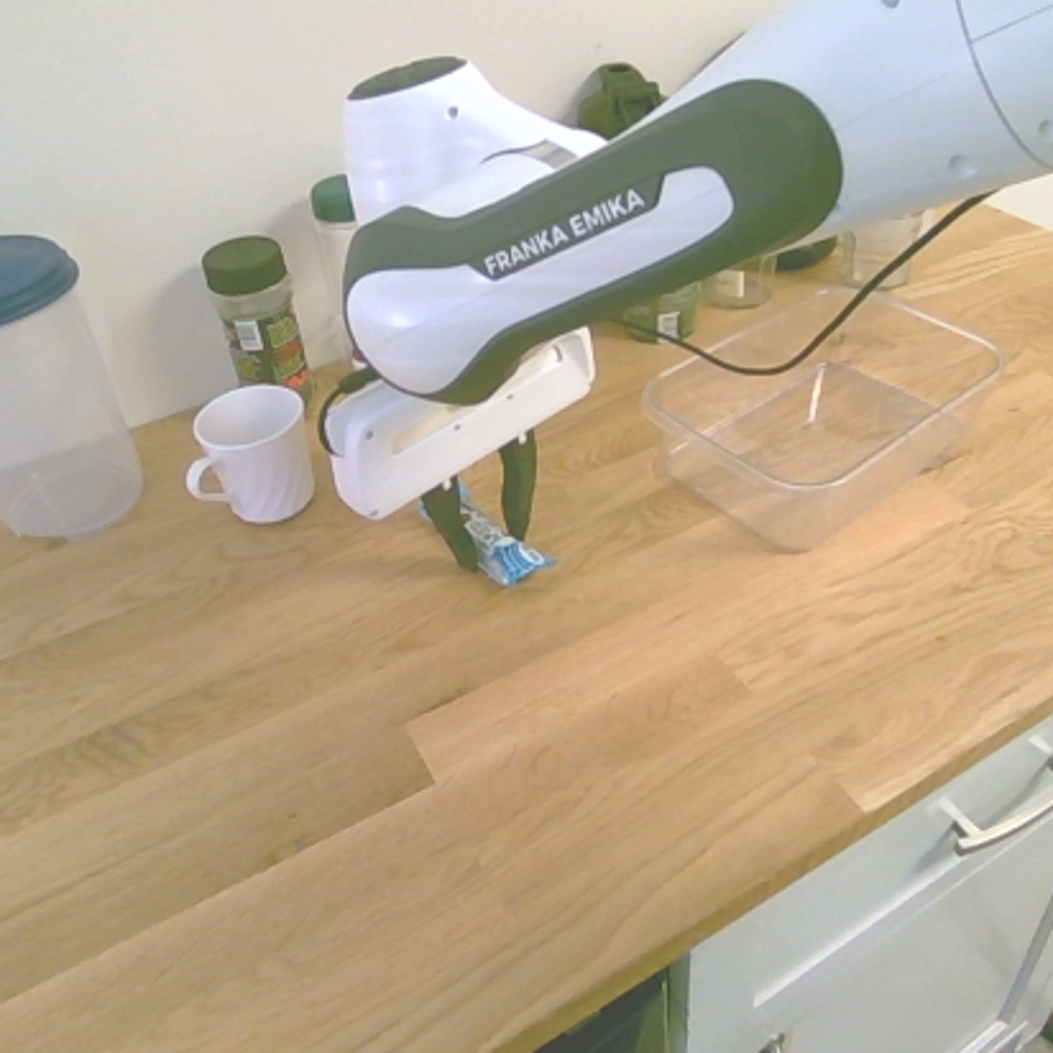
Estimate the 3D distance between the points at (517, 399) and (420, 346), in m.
0.225
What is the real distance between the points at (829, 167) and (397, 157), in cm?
26.1
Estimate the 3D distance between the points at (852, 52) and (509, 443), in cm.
40.7
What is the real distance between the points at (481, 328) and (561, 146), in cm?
12.9
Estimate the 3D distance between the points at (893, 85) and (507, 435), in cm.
39.2
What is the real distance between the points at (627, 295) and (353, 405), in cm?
25.6
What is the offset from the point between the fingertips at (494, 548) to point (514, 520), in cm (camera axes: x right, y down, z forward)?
1.5, -2.1, 0.3
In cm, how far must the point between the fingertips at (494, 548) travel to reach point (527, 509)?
3.9
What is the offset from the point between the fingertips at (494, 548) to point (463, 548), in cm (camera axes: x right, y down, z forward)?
-1.9, -0.4, -3.9
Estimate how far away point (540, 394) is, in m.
0.685
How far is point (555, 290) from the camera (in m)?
0.409
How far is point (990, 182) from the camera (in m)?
0.355
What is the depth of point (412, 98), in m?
0.513
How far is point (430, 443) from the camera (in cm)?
63.5
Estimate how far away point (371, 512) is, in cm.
62.6
